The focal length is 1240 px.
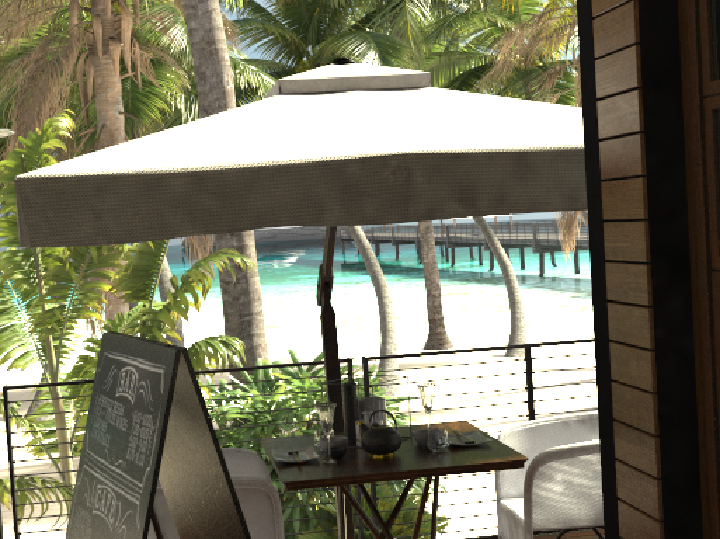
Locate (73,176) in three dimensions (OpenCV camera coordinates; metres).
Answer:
(-0.85, -0.28, 3.70)

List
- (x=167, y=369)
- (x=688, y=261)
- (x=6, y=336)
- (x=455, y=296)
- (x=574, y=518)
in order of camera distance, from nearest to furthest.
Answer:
1. (x=167, y=369)
2. (x=688, y=261)
3. (x=574, y=518)
4. (x=6, y=336)
5. (x=455, y=296)

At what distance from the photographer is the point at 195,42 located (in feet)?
39.4

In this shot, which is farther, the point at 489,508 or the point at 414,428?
the point at 489,508

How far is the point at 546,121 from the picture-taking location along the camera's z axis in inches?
168

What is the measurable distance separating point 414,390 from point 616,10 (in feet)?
77.3

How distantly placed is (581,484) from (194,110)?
75.1 ft

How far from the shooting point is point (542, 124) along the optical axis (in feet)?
13.9

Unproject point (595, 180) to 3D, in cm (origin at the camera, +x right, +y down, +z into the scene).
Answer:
(70, -26, 369)

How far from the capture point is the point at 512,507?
16.8 feet

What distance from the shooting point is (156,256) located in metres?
10.9

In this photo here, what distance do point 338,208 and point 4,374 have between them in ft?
120

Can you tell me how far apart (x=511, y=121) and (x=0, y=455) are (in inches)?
761

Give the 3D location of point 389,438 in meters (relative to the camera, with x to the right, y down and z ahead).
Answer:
(0.11, 0.66, 4.83)

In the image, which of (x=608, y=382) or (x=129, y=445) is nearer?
(x=129, y=445)

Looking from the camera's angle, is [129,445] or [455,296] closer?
[129,445]

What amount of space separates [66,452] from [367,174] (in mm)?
8848

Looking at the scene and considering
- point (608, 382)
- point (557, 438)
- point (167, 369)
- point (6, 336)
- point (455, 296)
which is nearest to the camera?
point (167, 369)

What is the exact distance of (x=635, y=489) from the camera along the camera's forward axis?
140 inches

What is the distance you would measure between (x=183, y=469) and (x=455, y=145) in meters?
1.33

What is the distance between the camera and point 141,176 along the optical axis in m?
3.74

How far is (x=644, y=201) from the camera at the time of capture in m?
3.35

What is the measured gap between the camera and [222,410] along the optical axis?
1108 centimetres
